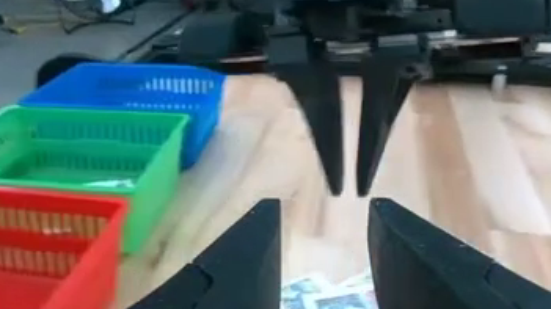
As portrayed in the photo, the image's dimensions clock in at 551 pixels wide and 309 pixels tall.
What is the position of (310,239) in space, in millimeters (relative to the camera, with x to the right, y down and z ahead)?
(23, 56, 338)

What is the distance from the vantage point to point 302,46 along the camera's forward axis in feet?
0.815

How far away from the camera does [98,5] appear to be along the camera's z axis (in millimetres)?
3796

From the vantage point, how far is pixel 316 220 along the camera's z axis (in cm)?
35.6

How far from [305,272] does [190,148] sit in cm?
15.4

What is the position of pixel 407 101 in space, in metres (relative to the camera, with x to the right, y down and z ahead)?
(0.141, -0.057, 0.542)

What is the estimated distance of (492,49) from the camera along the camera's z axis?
23.22 inches

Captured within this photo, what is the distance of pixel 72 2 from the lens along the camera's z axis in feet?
12.479

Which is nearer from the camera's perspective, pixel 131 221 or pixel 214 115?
pixel 131 221

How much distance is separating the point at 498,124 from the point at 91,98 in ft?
1.306

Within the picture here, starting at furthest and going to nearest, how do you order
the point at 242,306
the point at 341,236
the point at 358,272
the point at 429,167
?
the point at 429,167 > the point at 341,236 > the point at 358,272 > the point at 242,306

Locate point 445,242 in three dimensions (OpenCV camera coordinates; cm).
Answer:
(2.8, 1.4, 8.3)

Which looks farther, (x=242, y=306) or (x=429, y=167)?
(x=429, y=167)

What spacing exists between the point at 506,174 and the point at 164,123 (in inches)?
10.72

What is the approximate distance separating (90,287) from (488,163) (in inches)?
12.67

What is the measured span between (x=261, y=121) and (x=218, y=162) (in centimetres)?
9.0

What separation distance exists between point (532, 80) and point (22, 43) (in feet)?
13.362

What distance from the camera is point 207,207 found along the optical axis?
1.220ft

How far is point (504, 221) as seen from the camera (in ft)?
1.145

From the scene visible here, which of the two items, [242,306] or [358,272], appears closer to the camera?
[242,306]

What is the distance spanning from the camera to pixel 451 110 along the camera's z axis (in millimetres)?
519

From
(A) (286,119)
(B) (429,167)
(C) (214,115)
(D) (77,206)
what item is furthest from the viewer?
(A) (286,119)

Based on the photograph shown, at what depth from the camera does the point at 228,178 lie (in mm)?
410
